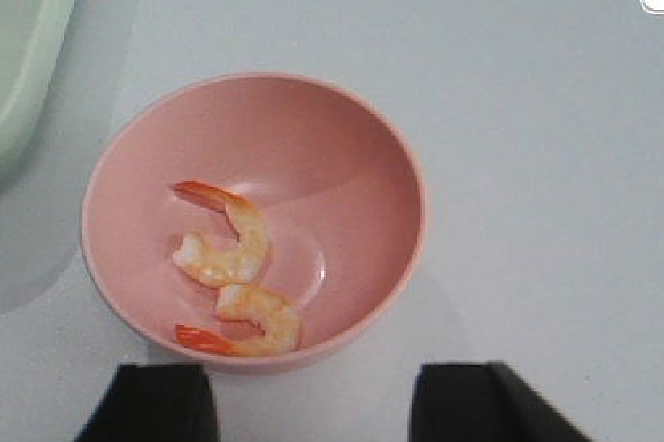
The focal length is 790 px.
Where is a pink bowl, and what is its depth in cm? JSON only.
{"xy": [329, 176], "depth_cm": 35.8}
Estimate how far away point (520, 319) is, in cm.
34.4
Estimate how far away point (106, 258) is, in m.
0.306
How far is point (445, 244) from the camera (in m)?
0.365
